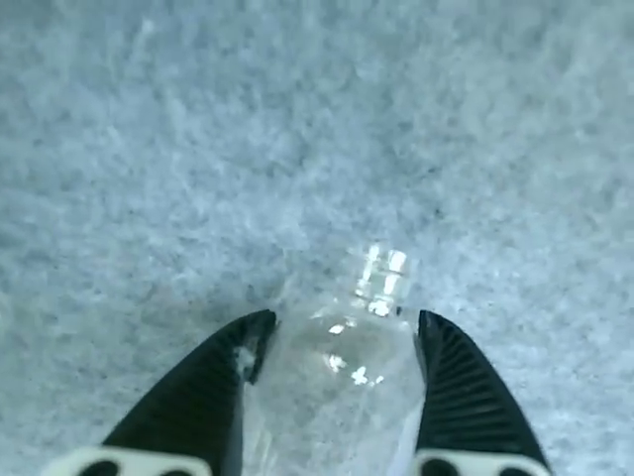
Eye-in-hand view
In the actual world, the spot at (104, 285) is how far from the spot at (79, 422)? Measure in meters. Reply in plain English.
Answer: Best guess: 0.052 m.
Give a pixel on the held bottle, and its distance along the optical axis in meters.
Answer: (381, 273), 0.122 m
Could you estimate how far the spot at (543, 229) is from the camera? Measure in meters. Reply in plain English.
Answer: It's about 0.117 m away.
